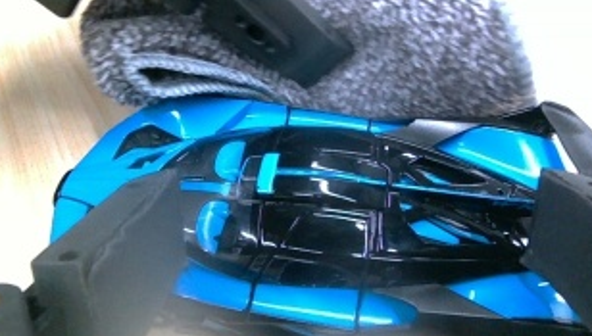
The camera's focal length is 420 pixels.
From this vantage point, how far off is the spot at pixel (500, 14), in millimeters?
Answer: 105 mm
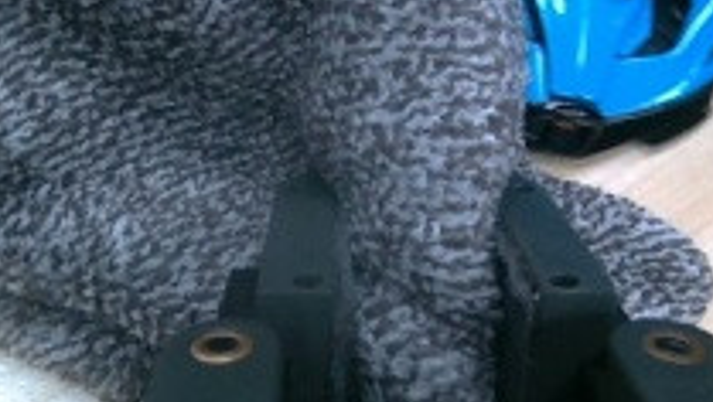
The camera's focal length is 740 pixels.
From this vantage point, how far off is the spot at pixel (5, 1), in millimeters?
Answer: 82 mm
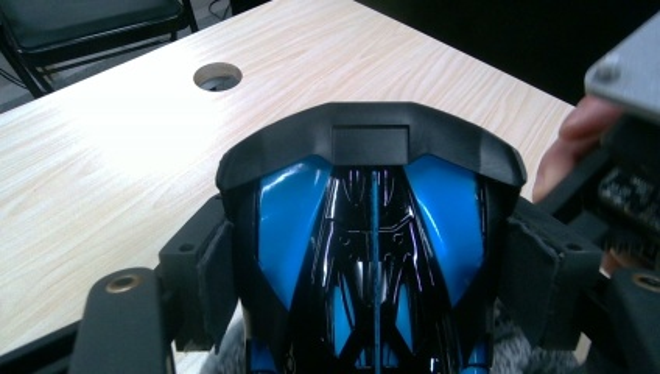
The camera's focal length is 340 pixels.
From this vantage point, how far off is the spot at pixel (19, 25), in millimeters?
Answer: 756 mm
